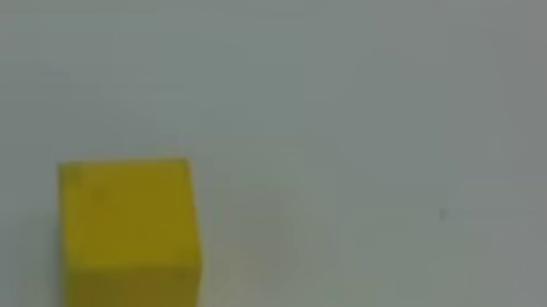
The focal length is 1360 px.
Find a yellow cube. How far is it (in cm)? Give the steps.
Pixel: (131, 247)
Edges: (64, 253), (201, 247)
Size in pixels = √((201 − 64)² + (253 − 247)²) = 137 px
Actual size ≈ 3.9 cm
Depth = focal length × actual size / size in pixels = 1360 × 3.9 / 137 = 38.7 cm
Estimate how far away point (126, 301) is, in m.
0.393
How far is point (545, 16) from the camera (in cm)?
50.9
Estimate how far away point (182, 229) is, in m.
0.387
